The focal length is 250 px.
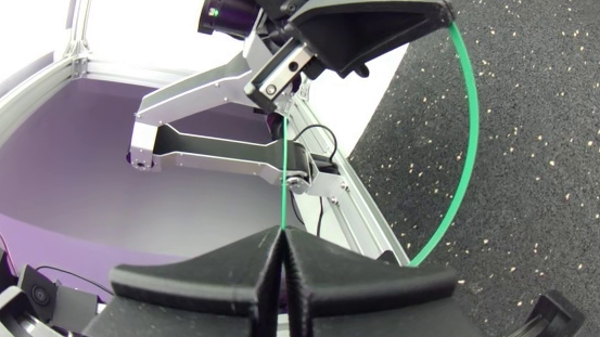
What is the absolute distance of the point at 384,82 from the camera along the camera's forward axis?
44.8 centimetres

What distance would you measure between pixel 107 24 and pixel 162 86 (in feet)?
0.940

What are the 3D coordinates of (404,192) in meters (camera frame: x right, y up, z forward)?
(0.164, -0.038, 0.364)

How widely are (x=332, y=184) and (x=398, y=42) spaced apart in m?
0.384

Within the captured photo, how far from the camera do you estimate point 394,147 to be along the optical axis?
39.6cm

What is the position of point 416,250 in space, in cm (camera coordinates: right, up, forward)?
(17.2, -12.1, 32.0)

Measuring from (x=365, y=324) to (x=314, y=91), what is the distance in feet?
2.405

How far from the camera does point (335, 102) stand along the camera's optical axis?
0.602 m

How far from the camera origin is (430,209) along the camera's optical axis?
12.32 inches

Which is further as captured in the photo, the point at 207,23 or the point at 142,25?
the point at 142,25

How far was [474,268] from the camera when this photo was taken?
22.9 cm

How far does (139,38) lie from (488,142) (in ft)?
2.763

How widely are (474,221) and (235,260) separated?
0.992 feet

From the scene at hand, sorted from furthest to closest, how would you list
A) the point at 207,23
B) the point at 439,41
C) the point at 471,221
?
1. the point at 439,41
2. the point at 471,221
3. the point at 207,23

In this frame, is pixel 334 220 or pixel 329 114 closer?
pixel 334 220

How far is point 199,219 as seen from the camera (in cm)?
138.5

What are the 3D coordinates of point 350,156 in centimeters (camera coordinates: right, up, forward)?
(10.5, 2.4, 49.9)

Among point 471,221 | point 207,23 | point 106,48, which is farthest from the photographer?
point 106,48

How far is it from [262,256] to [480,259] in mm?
294

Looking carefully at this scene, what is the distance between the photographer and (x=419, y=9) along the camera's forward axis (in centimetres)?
7.2

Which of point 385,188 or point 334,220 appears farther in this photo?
point 334,220

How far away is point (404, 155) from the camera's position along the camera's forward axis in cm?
37.3

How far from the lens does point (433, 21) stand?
73 millimetres
